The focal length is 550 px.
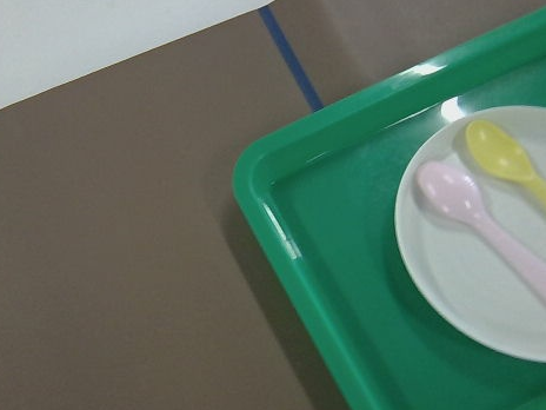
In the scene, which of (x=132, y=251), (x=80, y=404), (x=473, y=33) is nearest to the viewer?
(x=80, y=404)

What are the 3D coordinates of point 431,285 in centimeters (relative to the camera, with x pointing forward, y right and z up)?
(37.9, 10.8, -5.5)

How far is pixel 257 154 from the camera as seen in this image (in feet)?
1.27

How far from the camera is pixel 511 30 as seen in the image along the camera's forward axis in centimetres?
42.1

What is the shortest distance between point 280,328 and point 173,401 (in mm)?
87

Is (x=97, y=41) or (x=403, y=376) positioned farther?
(x=97, y=41)

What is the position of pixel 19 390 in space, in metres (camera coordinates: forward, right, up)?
(0.365, -0.174, -0.128)

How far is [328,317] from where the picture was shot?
0.37 metres

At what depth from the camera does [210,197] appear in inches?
16.21

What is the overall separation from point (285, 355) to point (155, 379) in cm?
9.0

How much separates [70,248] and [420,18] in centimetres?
33.9

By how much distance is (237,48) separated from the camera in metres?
0.46

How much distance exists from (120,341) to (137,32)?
0.860ft

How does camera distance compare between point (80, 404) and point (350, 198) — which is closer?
point (80, 404)

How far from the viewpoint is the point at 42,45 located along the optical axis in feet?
1.54

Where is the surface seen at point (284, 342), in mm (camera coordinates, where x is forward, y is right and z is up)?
(373, 8, -94)

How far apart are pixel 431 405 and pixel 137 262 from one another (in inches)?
8.82

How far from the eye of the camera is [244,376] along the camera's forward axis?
1.197 feet

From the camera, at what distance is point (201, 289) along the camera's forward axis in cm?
38.6

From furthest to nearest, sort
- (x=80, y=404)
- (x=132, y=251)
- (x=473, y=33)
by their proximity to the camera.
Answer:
1. (x=473, y=33)
2. (x=132, y=251)
3. (x=80, y=404)

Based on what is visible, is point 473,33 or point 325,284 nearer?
point 325,284

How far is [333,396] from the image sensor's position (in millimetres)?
361

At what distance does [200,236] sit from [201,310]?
0.180 ft
